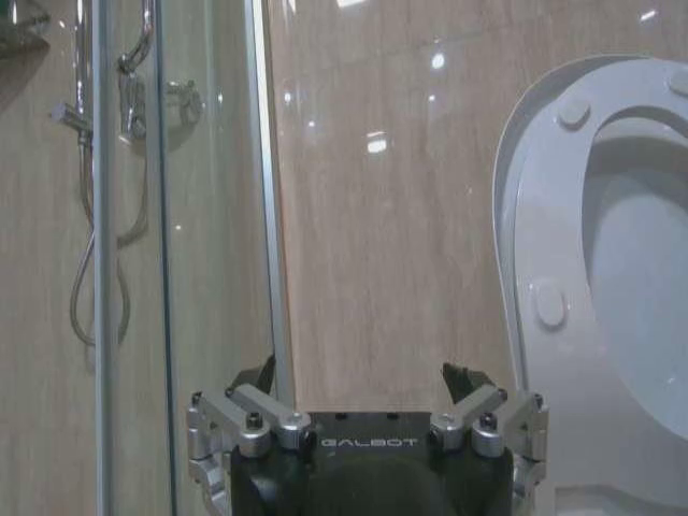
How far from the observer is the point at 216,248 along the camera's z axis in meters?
0.58

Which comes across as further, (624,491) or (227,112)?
(227,112)

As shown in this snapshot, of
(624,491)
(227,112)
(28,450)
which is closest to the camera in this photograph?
(624,491)

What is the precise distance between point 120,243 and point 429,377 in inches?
23.94

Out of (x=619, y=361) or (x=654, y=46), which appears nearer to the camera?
(x=619, y=361)

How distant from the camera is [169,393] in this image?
417 millimetres

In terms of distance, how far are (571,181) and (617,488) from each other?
0.28 meters

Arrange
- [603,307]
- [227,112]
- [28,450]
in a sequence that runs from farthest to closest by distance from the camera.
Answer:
[28,450] → [227,112] → [603,307]

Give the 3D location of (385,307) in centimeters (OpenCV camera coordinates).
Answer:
(9.1, 8.4, 80.1)

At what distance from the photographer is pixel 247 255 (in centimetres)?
71.0

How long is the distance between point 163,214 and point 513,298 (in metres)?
0.46

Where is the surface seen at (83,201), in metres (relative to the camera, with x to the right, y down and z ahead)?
(-0.691, -0.113, 0.920)

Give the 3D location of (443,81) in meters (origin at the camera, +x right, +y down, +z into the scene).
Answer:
(0.238, -0.324, 0.846)

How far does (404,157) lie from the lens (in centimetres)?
84.2

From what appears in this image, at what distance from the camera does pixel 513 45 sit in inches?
32.58

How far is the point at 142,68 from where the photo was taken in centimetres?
46.3

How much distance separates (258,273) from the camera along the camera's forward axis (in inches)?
29.71

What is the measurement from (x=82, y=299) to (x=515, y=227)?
3.281ft

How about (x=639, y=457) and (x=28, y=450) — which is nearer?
(x=639, y=457)

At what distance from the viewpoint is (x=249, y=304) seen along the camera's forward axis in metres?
0.70

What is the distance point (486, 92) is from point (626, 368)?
21.99 inches

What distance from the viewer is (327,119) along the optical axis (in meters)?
0.88

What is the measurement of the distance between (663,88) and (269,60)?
0.79 meters
